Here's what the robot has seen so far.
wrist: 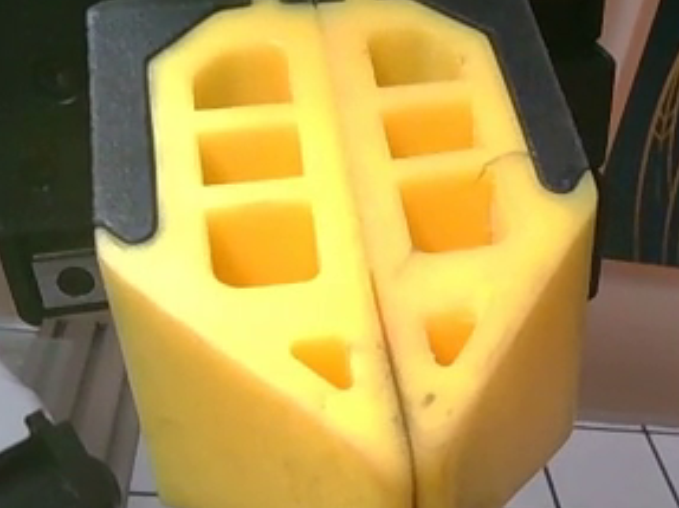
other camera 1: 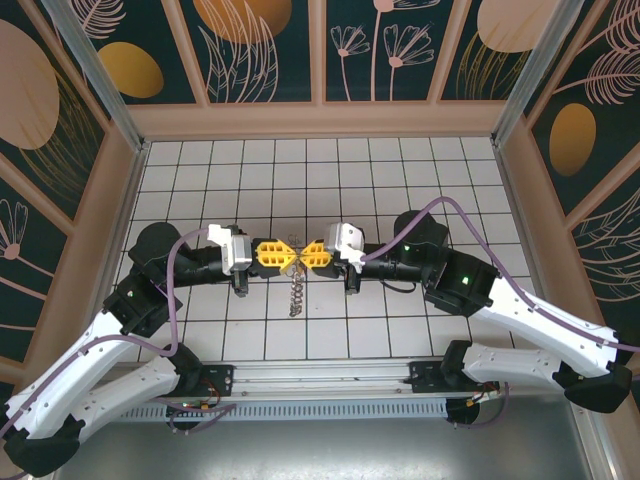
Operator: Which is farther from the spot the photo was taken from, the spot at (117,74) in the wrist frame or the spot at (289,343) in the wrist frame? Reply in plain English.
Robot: That would be the spot at (117,74) in the wrist frame.
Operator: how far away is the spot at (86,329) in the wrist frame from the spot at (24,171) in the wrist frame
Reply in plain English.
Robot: Best guess: 63.2 cm.
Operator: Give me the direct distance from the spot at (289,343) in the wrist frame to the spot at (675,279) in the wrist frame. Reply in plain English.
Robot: Close to 74.1 cm.
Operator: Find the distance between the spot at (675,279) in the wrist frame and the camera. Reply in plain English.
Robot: Depth: 76.8 cm.
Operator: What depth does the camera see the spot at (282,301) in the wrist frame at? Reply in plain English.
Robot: Estimated at 8.8 cm.
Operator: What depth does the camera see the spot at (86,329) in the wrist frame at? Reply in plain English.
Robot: 75.5 cm, roughly.
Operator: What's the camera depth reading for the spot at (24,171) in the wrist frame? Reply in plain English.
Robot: 14.6 cm.
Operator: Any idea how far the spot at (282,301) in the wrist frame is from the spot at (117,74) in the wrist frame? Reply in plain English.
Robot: roughly 3.7 cm
